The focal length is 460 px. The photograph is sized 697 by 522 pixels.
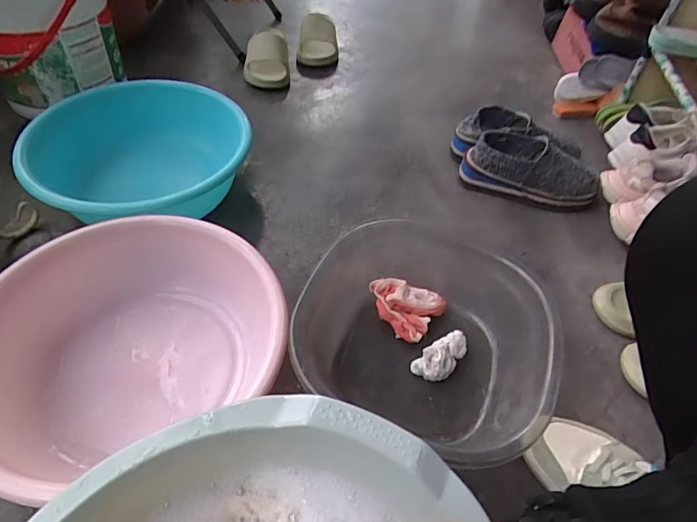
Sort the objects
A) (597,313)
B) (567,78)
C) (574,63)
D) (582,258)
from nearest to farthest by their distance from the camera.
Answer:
(597,313)
(582,258)
(567,78)
(574,63)

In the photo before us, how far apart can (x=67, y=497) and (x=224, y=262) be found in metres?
0.32

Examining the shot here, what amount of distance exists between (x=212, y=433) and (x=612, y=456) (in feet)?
1.35

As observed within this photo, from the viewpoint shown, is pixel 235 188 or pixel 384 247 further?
pixel 235 188

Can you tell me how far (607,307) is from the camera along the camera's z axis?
657 millimetres

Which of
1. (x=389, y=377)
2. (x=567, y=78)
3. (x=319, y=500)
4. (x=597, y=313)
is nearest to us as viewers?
(x=319, y=500)

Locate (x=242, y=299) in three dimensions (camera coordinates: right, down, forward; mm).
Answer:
(-135, 49, 582)

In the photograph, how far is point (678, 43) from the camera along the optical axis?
0.83 metres

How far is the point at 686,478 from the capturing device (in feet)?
0.78

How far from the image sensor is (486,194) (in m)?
0.84

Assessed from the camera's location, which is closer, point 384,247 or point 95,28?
point 384,247

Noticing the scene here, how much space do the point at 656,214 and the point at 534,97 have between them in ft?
3.30

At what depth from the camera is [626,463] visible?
478mm

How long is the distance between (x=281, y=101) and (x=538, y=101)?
67.0 cm

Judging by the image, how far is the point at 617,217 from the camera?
75.8 centimetres

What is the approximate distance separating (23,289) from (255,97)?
0.61 metres

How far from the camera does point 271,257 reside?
0.70m

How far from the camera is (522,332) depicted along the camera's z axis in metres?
0.57

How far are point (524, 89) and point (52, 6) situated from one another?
3.406ft

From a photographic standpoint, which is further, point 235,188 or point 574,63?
point 574,63

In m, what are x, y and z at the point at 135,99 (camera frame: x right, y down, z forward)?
(-0.367, -0.278, 0.786)

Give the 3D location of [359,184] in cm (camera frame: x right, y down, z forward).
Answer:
(2.0, -13.9, 82.7)

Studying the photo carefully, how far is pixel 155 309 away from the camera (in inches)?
24.20
